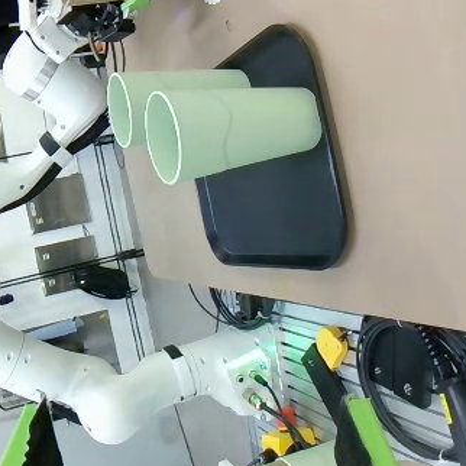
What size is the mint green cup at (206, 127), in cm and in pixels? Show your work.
True size ≈ 17.0 cm
Opposite edges: (148, 141), (316, 102)
Size in the image = √((316 − 148)² + (141 − 102)²) = 172 px
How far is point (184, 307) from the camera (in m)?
3.659
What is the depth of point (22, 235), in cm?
417.2
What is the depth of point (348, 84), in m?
0.448
